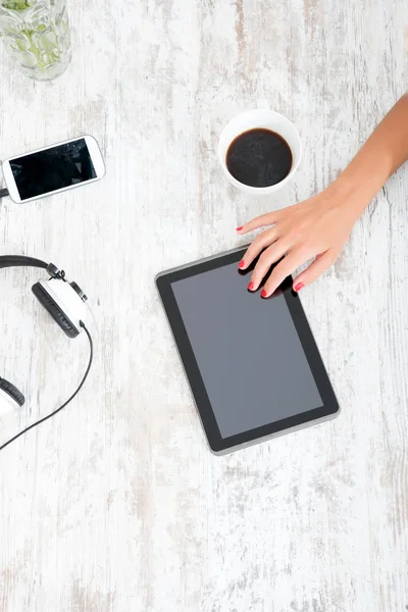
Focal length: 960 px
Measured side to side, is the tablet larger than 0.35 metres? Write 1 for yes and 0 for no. 0
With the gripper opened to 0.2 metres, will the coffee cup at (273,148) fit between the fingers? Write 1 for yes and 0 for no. 1
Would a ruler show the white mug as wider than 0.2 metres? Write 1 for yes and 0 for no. 0
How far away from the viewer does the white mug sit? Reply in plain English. The estimated depth of the white mug from the camera is 1.2 metres.
